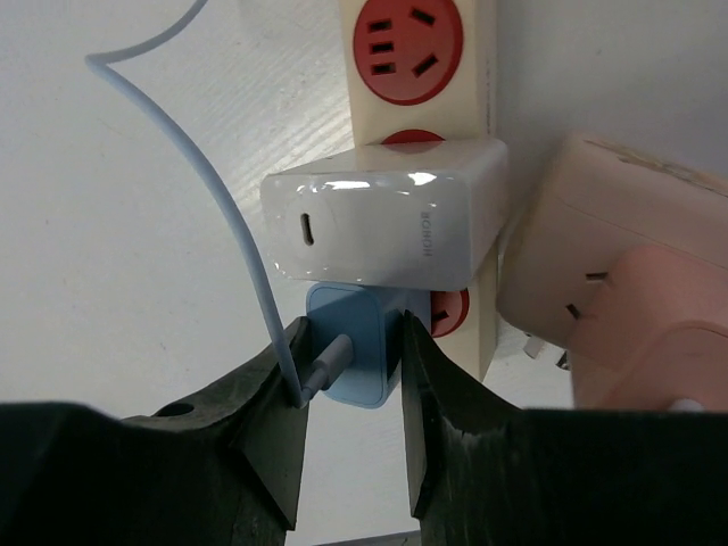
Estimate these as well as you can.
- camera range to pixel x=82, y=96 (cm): 21.7
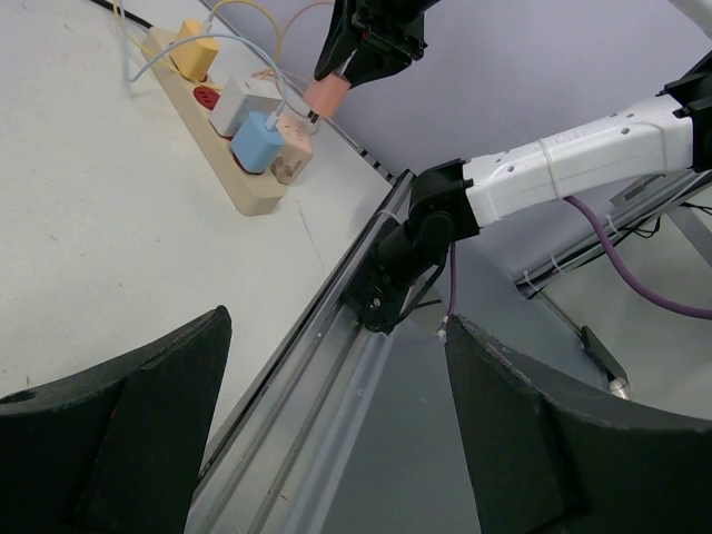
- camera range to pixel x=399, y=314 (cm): 49.1
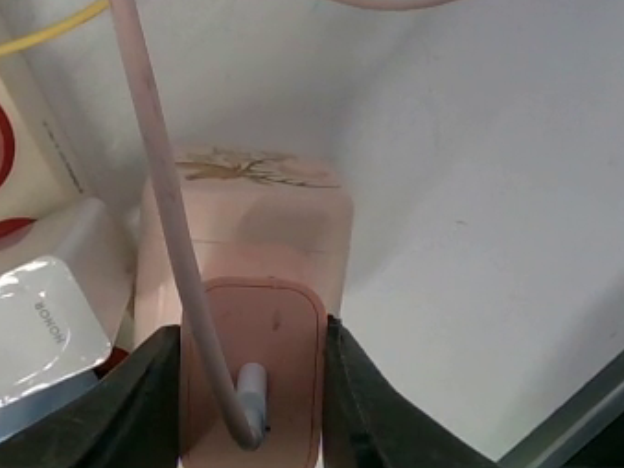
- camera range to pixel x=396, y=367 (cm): 27.2
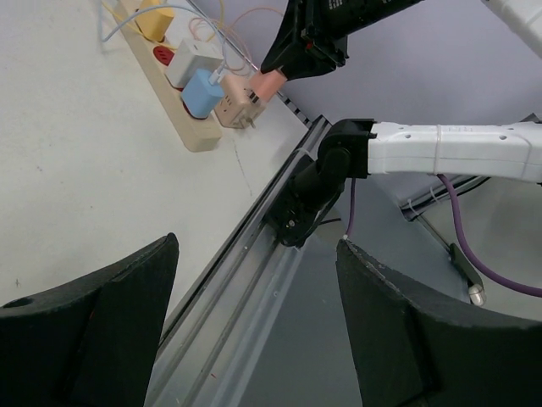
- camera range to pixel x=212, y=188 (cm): 43.2
